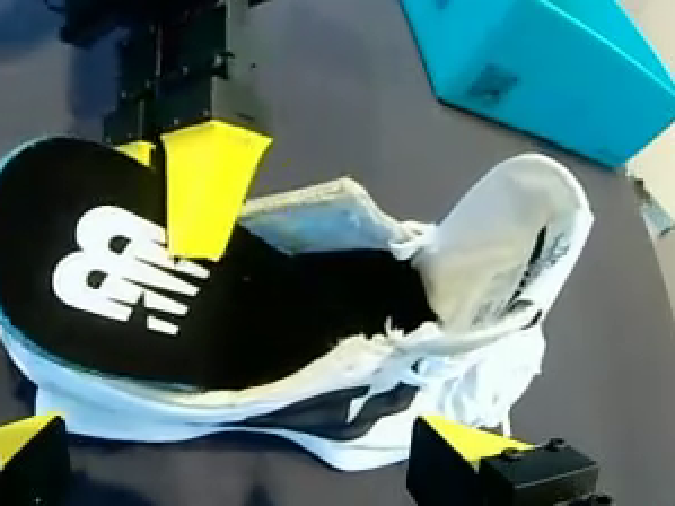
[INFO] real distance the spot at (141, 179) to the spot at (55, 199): 2.8 cm
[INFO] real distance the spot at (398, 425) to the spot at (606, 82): 39.5 cm
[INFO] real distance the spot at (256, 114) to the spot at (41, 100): 21.7 cm
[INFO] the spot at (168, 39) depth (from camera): 13.7 cm
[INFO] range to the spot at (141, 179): 11.7 cm
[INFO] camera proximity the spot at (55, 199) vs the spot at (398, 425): the spot at (55, 199)
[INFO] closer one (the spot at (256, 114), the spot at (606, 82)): the spot at (256, 114)
